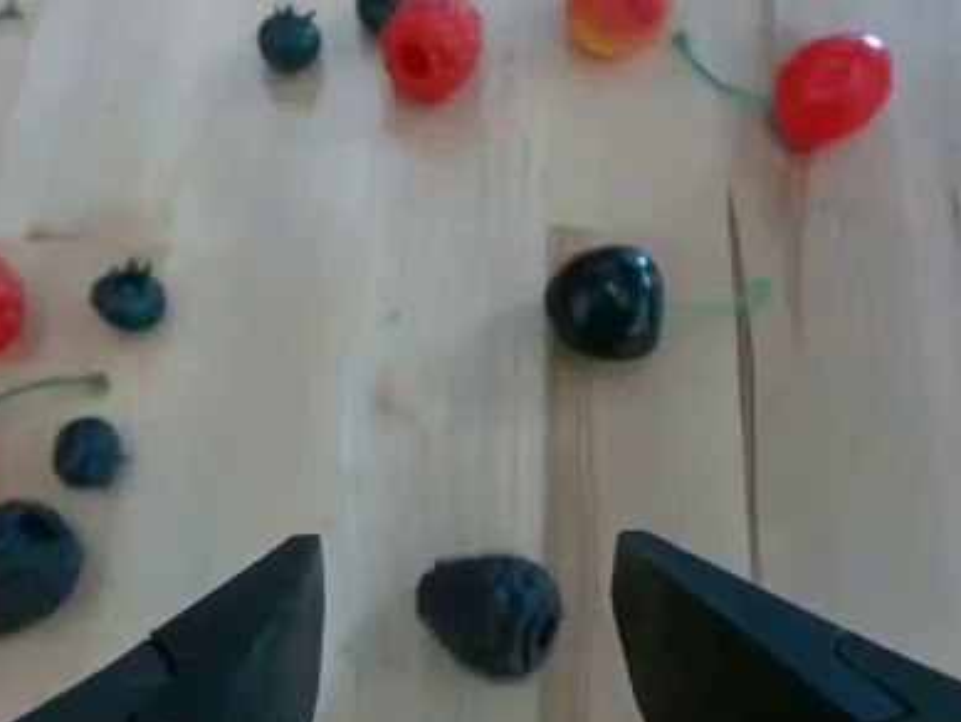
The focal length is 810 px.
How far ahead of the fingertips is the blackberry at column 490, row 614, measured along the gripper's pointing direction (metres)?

Still 0.029 m.

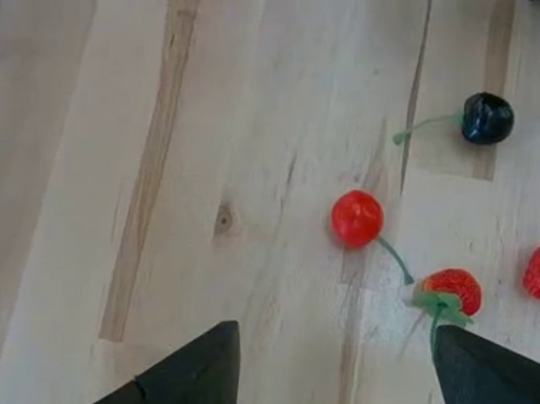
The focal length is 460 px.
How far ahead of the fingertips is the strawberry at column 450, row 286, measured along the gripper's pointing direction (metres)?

Still 0.097 m.

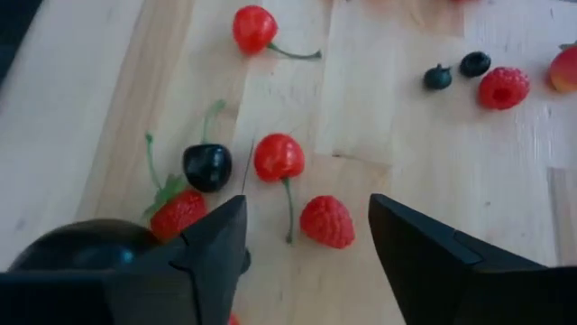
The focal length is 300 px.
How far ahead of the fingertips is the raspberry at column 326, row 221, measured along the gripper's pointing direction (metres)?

Still 0.024 m.

